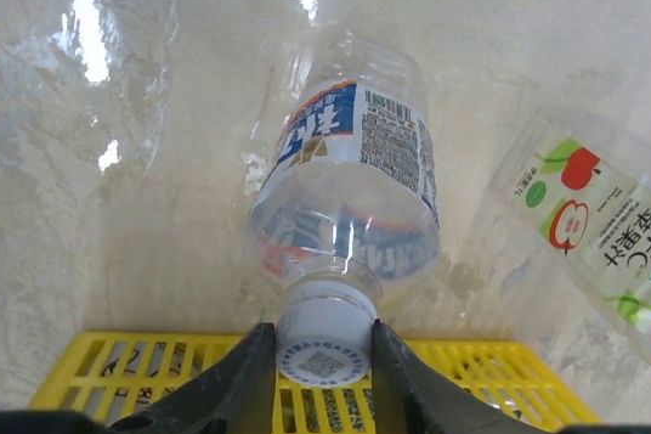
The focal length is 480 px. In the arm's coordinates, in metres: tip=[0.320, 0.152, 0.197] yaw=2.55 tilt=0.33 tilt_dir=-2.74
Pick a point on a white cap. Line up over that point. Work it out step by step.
White cap: at (321, 339)
Going straight down, the gripper lands at: (323, 331)
Offset right in the picture ≈ -0.003 m
Offset up in the picture ≈ 0.008 m
Picture right, in the arm's axes = (cos(yaw), sin(yaw)) = (cos(2.55), sin(2.55)) = (-0.830, 0.558)
Picture up, in the arm's axes = (-sin(yaw), cos(yaw)) = (-0.558, -0.830)
Move = offset right × picture right + offset up × picture up = -0.003 × (-0.830, 0.558) + 0.008 × (-0.558, -0.830) = (-0.002, -0.008) m
Goal = tip + move = (0.320, 0.152) + (-0.002, -0.008) = (0.318, 0.144) m
Distance to move = √((-0.002)² + (-0.008)²) = 0.008 m
Lined up already (within 0.02 m)? 0.008 < 0.02, so yes
